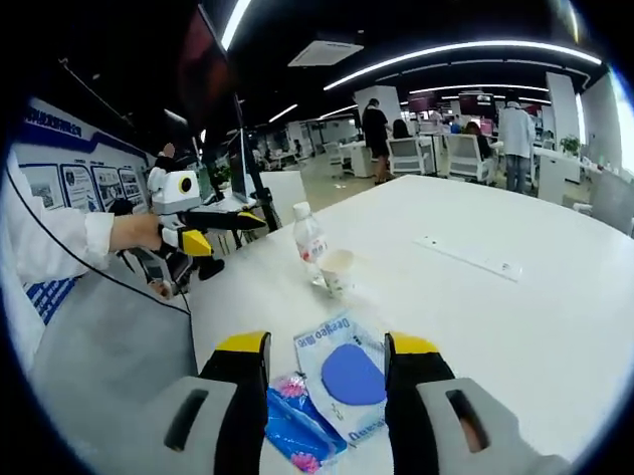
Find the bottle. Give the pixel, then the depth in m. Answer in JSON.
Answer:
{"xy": [308, 236], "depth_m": 0.405}

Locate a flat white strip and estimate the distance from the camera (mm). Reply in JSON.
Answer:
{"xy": [466, 257], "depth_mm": 389}

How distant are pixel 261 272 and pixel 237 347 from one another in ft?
1.621

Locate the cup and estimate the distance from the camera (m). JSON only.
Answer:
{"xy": [338, 270], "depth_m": 0.353}

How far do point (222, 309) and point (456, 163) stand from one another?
2748mm

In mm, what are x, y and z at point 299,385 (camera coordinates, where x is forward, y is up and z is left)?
(248, -210, 26)

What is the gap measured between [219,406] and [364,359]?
259 millimetres

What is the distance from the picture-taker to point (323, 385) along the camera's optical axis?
0.756ft

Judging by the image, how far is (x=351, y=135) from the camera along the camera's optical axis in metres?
5.428

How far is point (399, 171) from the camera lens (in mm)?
2741

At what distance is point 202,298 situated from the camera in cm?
50.5

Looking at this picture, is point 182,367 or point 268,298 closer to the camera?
point 182,367

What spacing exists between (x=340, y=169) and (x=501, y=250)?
479.1cm

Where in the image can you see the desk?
(537,298)

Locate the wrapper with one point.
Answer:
(295, 424)

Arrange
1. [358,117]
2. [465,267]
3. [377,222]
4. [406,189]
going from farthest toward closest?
[358,117]
[406,189]
[377,222]
[465,267]

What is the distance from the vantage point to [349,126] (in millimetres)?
5344

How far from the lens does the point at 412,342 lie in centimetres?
8.5

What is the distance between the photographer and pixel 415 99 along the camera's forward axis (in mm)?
2723

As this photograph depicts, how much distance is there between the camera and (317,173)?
17.036 feet

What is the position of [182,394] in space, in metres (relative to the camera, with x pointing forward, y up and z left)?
(0.045, -0.052, 0.046)

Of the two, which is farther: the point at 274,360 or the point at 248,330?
the point at 248,330
